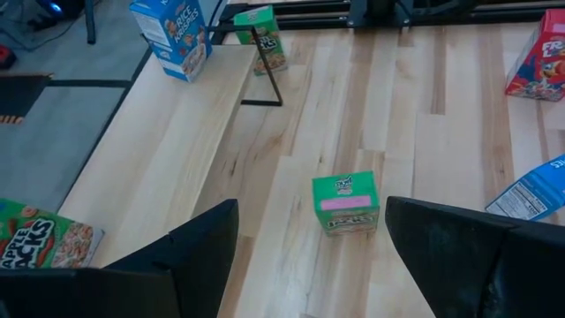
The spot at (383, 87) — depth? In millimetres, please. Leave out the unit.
529

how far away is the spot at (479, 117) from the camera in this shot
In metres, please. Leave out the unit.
0.459

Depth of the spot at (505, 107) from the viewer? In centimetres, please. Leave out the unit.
45.7

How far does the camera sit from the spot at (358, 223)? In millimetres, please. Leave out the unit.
367

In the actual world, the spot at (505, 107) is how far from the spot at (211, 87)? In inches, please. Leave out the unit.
18.4

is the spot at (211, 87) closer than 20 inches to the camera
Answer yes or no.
Yes.

